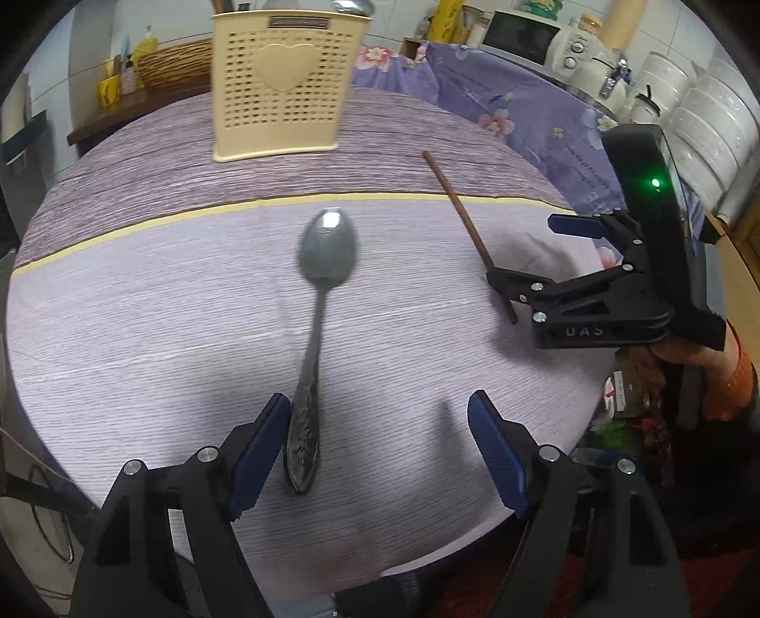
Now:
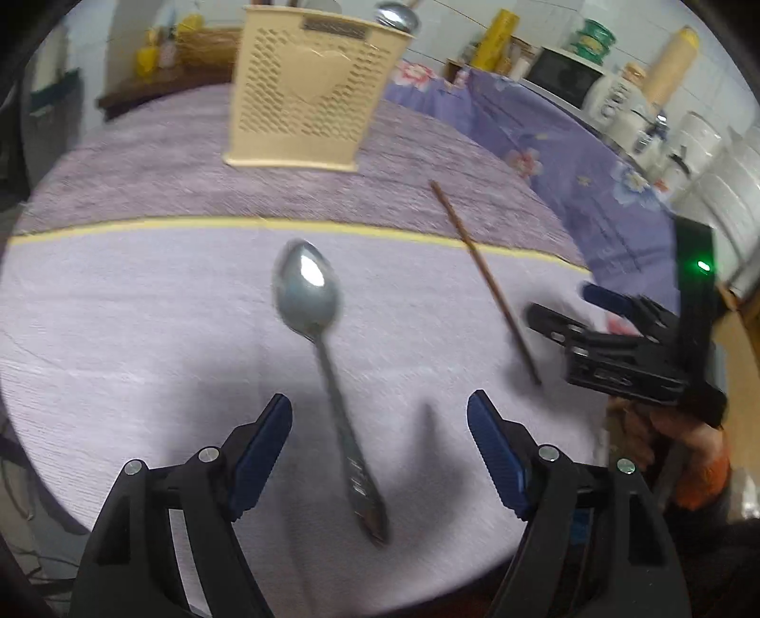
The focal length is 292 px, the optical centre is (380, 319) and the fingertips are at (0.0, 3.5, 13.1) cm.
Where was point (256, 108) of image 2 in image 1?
[237, 105]
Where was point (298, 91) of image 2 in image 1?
[274, 84]
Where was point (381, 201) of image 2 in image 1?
[367, 171]
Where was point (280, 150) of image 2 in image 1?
[265, 141]
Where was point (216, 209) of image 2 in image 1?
[215, 199]
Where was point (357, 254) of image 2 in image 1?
[355, 216]
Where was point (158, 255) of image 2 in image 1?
[168, 246]
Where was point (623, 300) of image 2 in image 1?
[595, 222]
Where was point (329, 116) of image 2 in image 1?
[306, 102]
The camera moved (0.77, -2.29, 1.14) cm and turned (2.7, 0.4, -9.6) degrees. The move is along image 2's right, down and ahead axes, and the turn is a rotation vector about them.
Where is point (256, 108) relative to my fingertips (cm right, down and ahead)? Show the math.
In image 1: (237, 105)
Lens distortion: large, but it has little effect on this depth
Without the rotation = (237, 105) rotated by (-2.7, -0.4, 9.6) degrees = (275, 105)
Parallax in x = 275 - 256 = 19 px
Pixels from centre = 275 - 380 = -105 px
Depth = (focal length × move right - pixels from centre × move ahead) / parallax = (292 × 0.77 - (-105) × 1.14) / 19 = (224.84 - (-119.7)) / 19 = 344.54 / 19 = 18.1 cm
Right of the camera ≈ -10.4 cm
Down from the camera ≈ -17.7 cm
From the fingertips = (right, down, depth) - fingertips = (-10.4, -17.7, 18.1) - (0.0, 3.5, 13.1) = (-10.4, -21.2, 5.0) cm
Between the fingers? no
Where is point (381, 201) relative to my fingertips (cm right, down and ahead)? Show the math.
In image 1: (367, 171)
Lens distortion: too large to triangulate
Depth by eye ≈ 24.6 cm
Right of the camera ≈ 0.0 cm
Down from the camera ≈ -10.5 cm
From the fingertips = (right, down, depth) - fingertips = (0.0, -10.5, 24.6) - (0.0, 3.5, 13.1) = (0.0, -14.0, 11.5) cm
Between the fingers? no
